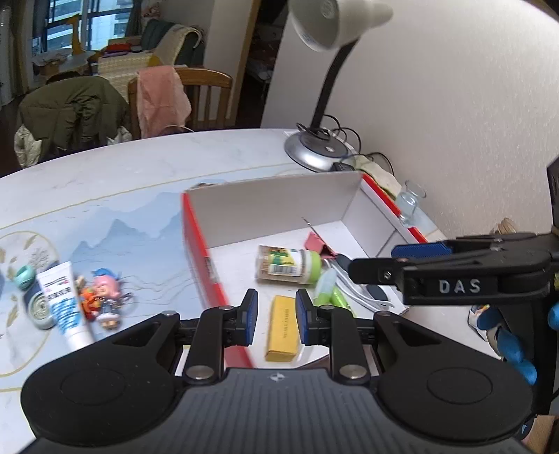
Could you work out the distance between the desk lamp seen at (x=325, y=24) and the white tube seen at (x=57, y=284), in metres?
About 0.539 metres

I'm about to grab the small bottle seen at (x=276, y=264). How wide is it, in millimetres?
About 41 millimetres

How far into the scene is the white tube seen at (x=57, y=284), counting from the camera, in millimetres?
About 224 millimetres

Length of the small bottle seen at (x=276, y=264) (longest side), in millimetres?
About 82 millimetres

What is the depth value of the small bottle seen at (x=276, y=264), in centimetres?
About 31.7 centimetres

